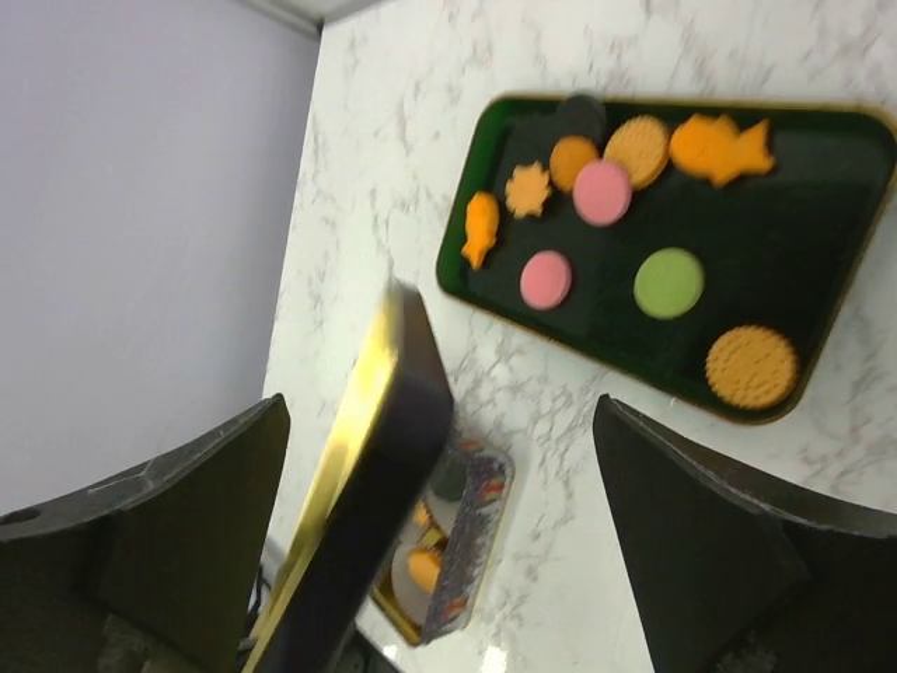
Under the rule 'ignore the lid unless it is the farther of it and the orange cookie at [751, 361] from the lens', is the lid ignored? -> yes
A cursor meant for the orange cookie was placed on the lid by mistake. Which direction, as seen in this photo, corrects it: right or left? -> right
Suppose the orange cookie is dragged straight away from the lid. Which way does it move in the camera's view, left or right? -> right
If you set aside whichever of the orange cookie and the lid is farther from the camera, is the orange cookie what remains? -> no
